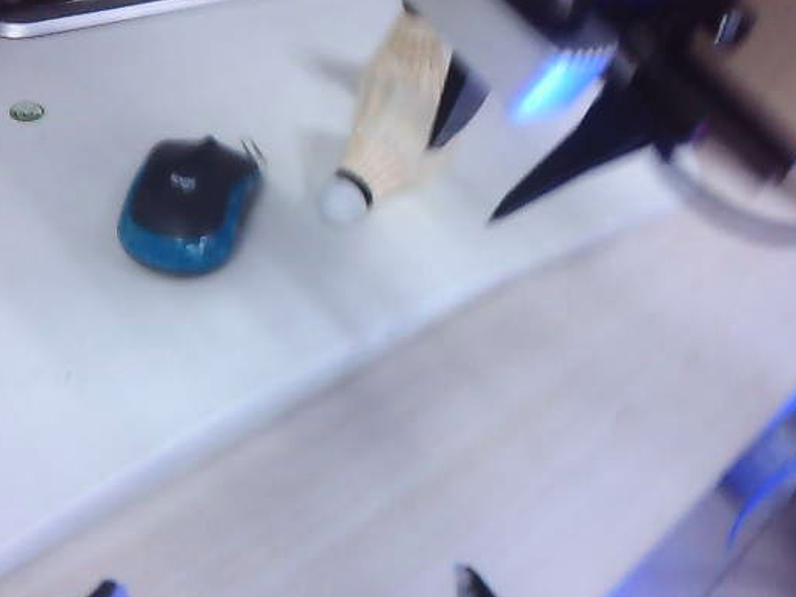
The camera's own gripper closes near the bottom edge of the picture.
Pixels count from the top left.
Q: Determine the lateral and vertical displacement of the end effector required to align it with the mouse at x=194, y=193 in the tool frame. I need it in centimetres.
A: Left: 7.1 centimetres, down: 3.1 centimetres.
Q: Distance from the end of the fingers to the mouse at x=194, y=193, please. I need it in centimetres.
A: 26.3 centimetres.
